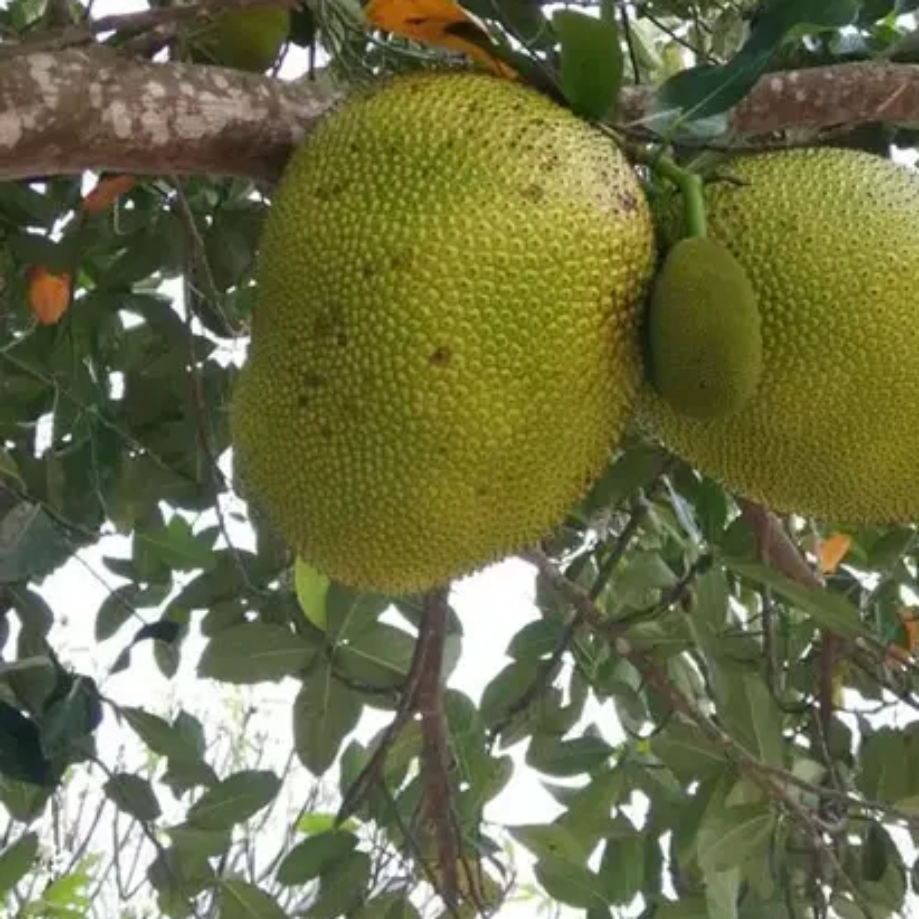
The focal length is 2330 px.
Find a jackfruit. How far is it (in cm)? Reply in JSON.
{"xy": [441, 327], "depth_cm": 162.1}
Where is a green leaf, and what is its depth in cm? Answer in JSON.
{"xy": [752, 52], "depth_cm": 163.9}
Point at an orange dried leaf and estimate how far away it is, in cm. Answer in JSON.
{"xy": [434, 25], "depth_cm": 172.0}
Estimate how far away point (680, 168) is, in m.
1.769
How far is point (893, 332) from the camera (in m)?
1.766
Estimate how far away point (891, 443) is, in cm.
177.7
